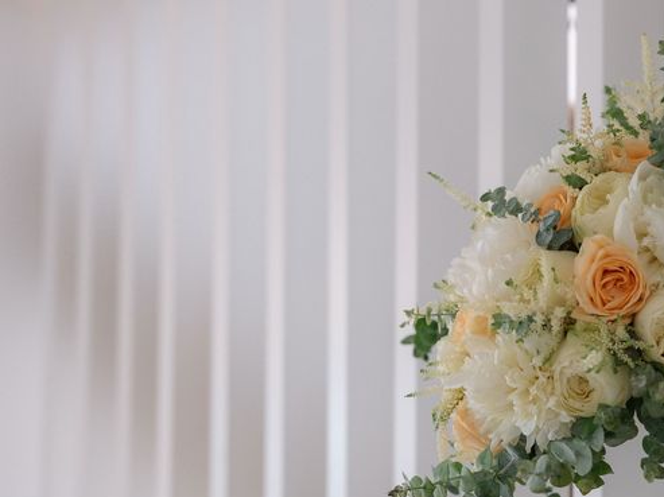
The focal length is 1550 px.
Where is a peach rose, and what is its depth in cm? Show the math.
Location: (609, 279)
Opposite edges: (586, 239), (628, 315)
Size in pixels = √((628 - 586)² + (315 - 239)²) = 87 px
Actual size ≈ 6.3 cm
Depth = focal length · actual size / size in pixels = 1550 · 6.3 / 87 = 112.2 cm
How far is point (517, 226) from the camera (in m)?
1.174
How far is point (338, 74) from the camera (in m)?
1.802
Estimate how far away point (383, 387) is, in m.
1.787
